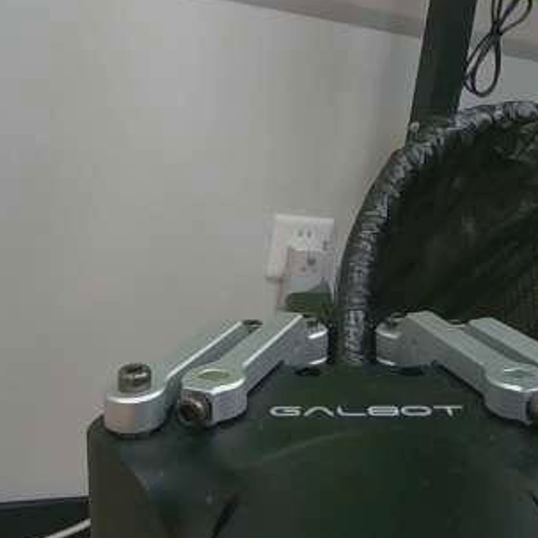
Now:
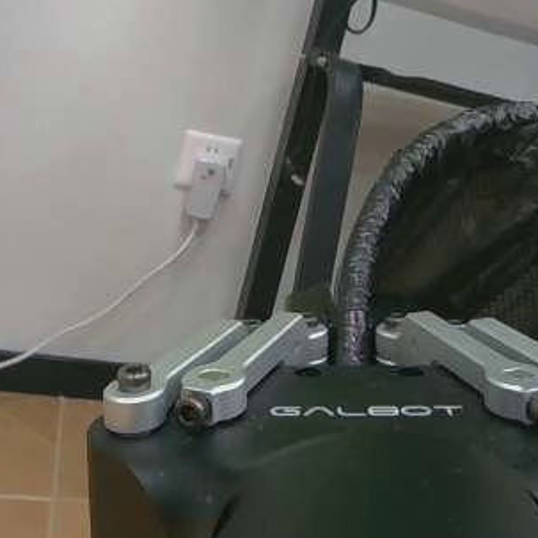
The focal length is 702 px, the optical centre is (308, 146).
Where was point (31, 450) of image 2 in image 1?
out of view
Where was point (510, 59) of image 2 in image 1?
out of view
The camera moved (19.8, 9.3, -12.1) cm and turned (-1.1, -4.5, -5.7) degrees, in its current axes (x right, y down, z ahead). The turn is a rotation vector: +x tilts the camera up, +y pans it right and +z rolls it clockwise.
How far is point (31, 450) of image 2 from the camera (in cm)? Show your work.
Match in image 1: out of view, so can't triangulate
Depth ≈ 90.3 cm
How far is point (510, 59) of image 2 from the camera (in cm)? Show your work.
Match in image 1: out of view, so can't triangulate
Depth ≈ 115.6 cm
